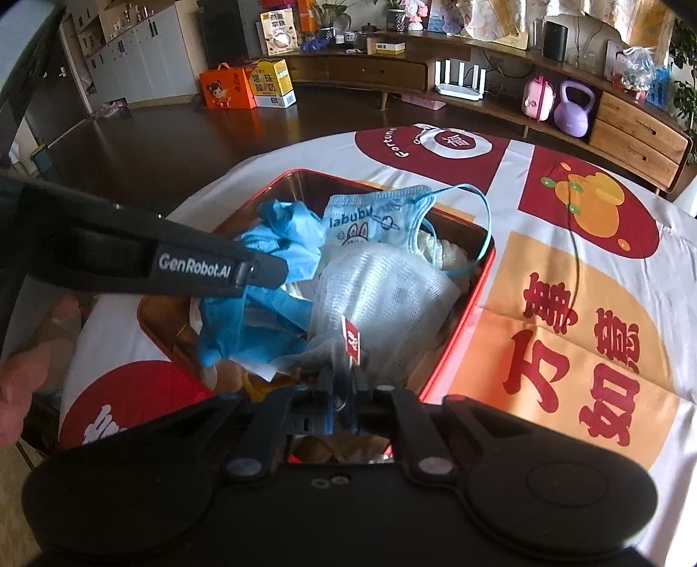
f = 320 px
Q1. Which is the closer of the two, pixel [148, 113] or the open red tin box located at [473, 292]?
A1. open red tin box located at [473, 292]

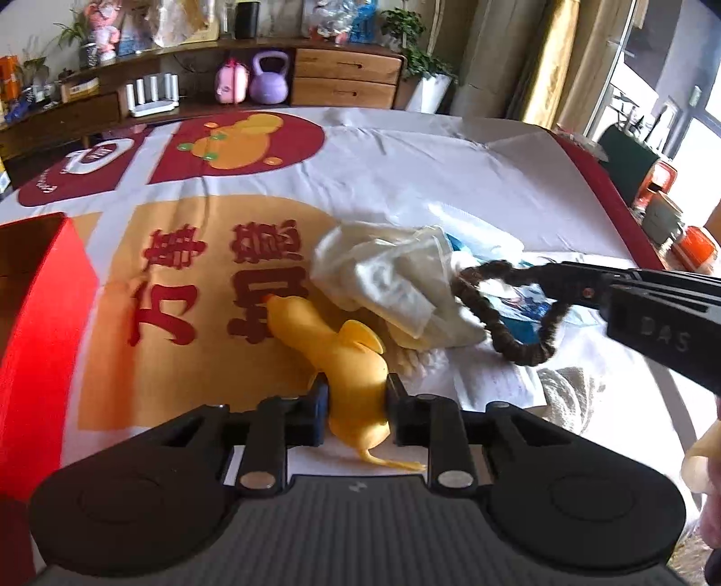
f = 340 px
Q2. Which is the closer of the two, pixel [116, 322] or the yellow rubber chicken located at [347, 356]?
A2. yellow rubber chicken located at [347, 356]

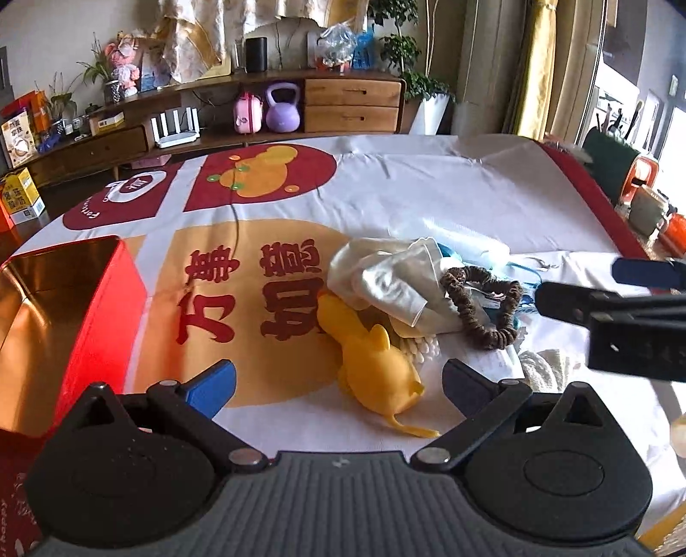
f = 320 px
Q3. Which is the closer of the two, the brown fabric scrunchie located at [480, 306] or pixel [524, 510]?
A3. pixel [524, 510]

